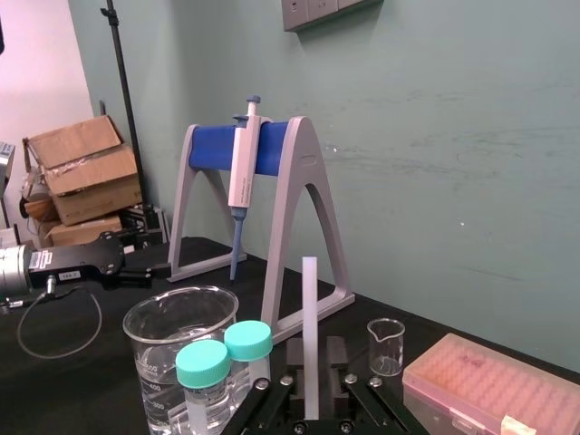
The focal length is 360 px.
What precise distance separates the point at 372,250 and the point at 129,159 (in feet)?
4.518

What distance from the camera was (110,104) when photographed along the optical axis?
205.1 cm

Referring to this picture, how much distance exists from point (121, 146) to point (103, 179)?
19.4cm

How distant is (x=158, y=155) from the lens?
1.642 meters

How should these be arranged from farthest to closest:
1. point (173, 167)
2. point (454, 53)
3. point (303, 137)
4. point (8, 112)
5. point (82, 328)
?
point (8, 112) > point (173, 167) > point (454, 53) > point (82, 328) > point (303, 137)

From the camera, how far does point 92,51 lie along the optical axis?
204.0cm

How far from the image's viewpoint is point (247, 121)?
1.491ft

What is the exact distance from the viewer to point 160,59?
140.7cm

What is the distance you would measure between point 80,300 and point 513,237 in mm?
749

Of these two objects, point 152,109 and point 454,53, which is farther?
point 152,109

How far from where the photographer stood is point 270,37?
0.932 metres

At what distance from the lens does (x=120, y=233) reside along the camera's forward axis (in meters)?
0.470

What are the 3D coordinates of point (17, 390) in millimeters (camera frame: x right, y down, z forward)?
(-304, 184, 390)

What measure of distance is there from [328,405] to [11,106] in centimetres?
256.1

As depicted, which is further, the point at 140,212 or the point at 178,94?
the point at 140,212

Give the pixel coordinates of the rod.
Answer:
[311, 308]

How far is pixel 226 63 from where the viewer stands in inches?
43.39

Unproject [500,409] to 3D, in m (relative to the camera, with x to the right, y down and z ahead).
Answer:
(0.155, 0.140, 0.265)
